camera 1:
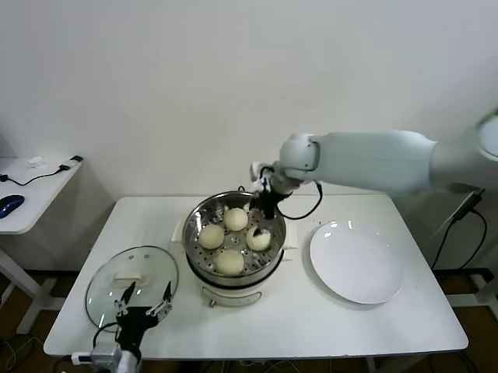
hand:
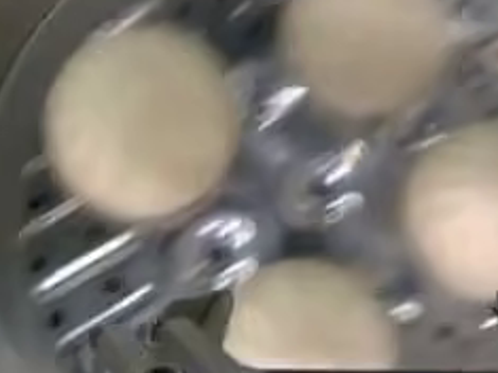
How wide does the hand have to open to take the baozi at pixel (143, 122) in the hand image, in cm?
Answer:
roughly 7.7cm
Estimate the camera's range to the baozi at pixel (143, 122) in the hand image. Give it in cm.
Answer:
roughly 26.3cm
